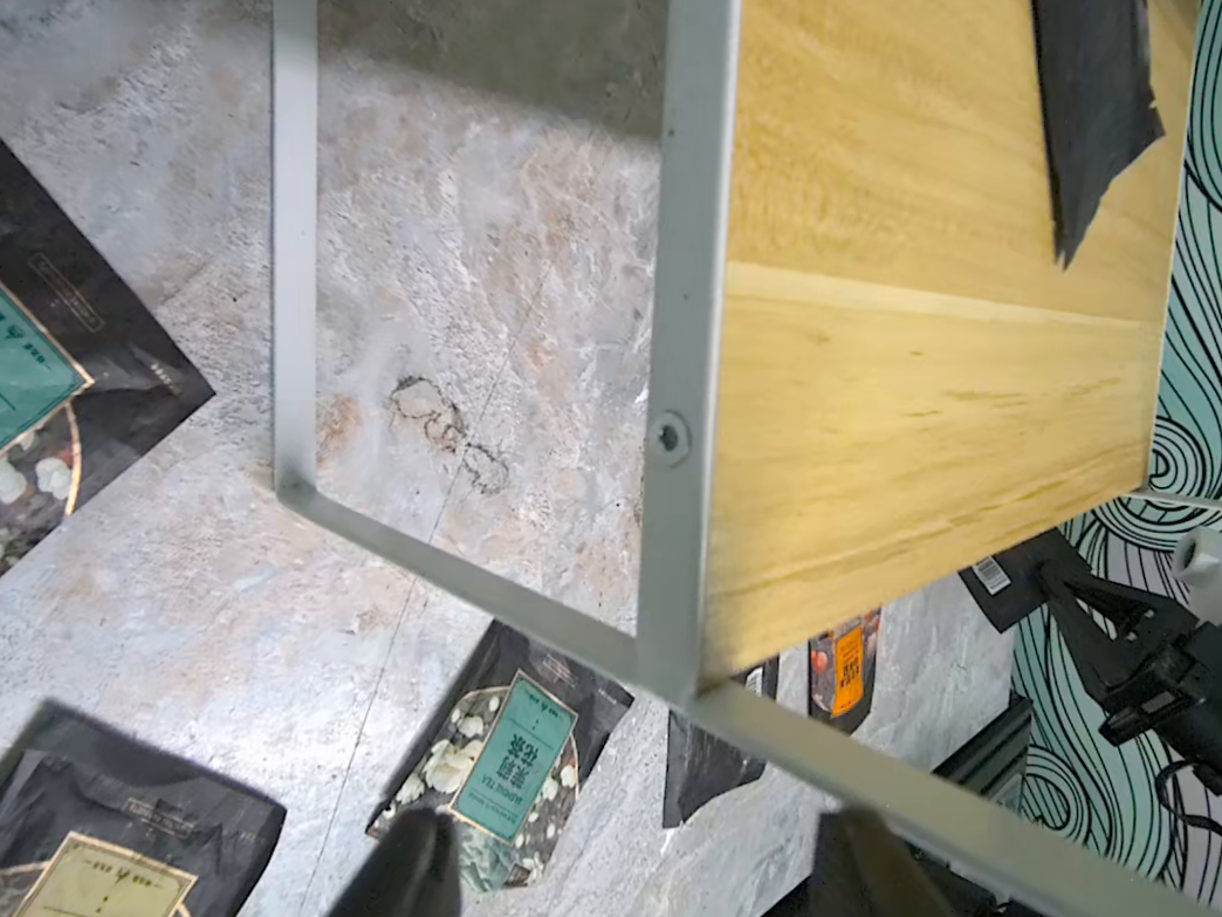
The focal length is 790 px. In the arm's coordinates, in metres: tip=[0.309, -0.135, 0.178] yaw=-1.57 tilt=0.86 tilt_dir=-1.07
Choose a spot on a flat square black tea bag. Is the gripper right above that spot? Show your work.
Flat square black tea bag: at (1097, 29)
Spot straight below the gripper: (188, 557)
Gap right in the picture ~ 0.164 m
Gap up in the picture ~ 0.129 m
Picture right, in the arm's axes = (cos(yaw), sin(yaw)) = (cos(-1.57), sin(-1.57)) = (0.001, -1.000)
Picture up, in the arm's axes = (-sin(yaw), cos(yaw)) = (1.000, 0.001)
Move = gap right * picture right + gap up * picture up = 0.164 * (0.001, -1.000) + 0.129 * (1.000, 0.001) = (0.129, -0.164) m
New position = tip + move = (0.309, -0.135) + (0.129, -0.164) = (0.438, -0.299) m
Length of the move = sqrt(0.129**2 + (-0.164)**2) = 0.209 m
Lined up (within 0.02 m)? 0.209 >= 0.02, so no
